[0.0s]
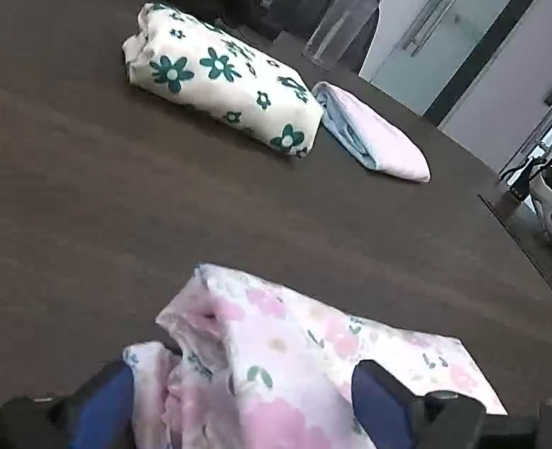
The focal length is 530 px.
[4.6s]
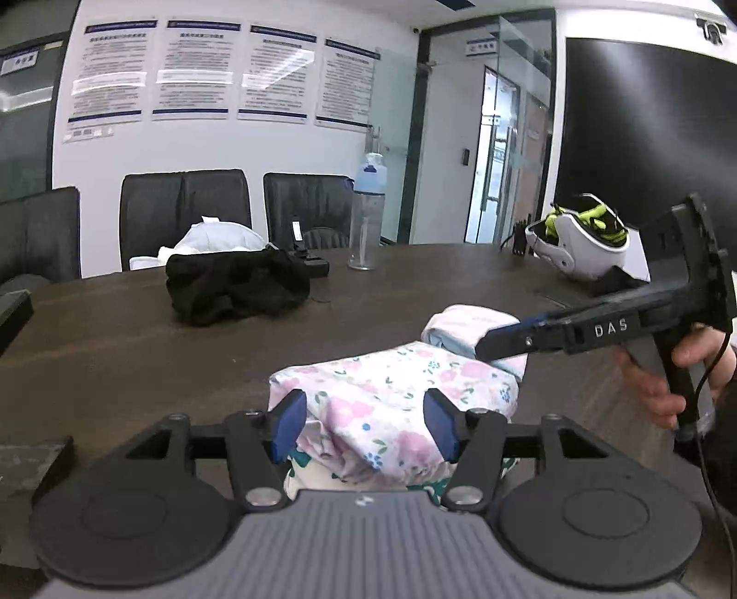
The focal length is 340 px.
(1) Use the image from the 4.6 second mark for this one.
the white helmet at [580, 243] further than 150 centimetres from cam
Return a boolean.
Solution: false
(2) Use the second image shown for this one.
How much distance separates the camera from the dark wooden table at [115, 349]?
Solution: ~34.4 centimetres
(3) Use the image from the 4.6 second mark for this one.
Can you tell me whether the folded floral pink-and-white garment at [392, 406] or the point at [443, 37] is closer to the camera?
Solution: the folded floral pink-and-white garment at [392, 406]
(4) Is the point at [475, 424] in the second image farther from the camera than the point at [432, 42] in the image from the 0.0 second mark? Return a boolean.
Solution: false
